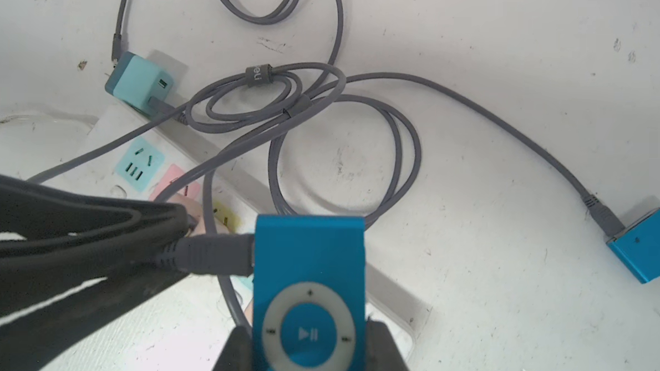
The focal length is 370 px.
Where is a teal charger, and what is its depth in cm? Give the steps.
Position in the image: (138, 82)
Edges: (115, 68), (165, 98)
Size in pixels = √((165 - 115)² + (98 - 68)²) = 58 px
Physical size ≈ 5.1 cm
Distance = focal length × physical size / size in pixels = 370 × 5.1 / 58 = 32.5 cm
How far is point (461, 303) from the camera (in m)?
0.259
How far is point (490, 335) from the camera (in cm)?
25.0
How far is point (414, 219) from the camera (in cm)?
27.9
